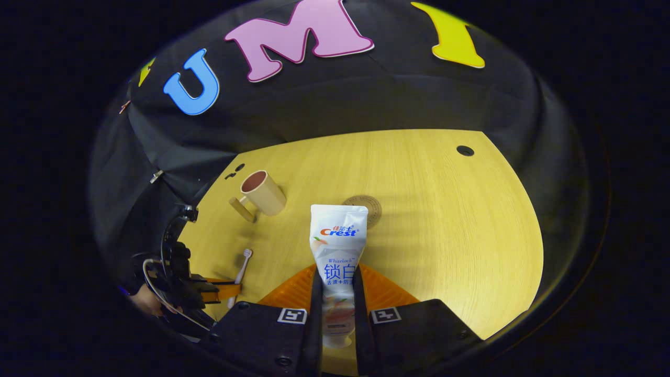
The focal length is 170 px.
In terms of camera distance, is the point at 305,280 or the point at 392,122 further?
the point at 392,122

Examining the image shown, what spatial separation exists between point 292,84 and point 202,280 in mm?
566

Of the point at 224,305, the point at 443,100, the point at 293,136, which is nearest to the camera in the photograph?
the point at 224,305

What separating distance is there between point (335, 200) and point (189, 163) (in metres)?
0.914

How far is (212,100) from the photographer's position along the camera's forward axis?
15.44 inches

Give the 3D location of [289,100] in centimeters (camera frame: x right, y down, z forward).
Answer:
(-13.4, -33.5, 44.1)

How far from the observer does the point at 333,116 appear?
50.2 cm

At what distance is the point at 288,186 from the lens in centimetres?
44.7

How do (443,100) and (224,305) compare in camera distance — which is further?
(443,100)

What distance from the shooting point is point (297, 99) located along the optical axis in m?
0.435

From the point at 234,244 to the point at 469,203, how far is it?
21.23 inches

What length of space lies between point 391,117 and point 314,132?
0.283m

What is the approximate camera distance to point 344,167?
0.439 m

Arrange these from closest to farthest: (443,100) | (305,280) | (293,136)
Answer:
1. (305,280)
2. (443,100)
3. (293,136)

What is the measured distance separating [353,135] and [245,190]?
40.6cm

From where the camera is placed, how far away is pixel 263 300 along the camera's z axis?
7.6cm

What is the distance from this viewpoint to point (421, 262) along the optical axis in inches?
8.86

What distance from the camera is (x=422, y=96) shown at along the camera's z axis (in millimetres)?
361

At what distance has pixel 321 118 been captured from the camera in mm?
517

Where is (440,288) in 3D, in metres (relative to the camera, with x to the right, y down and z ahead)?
(0.166, 0.161, 0.182)

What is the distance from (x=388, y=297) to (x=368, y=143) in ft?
1.596

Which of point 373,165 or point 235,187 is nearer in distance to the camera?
point 373,165

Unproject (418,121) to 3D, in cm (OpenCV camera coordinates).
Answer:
(28.7, -27.7, 46.0)
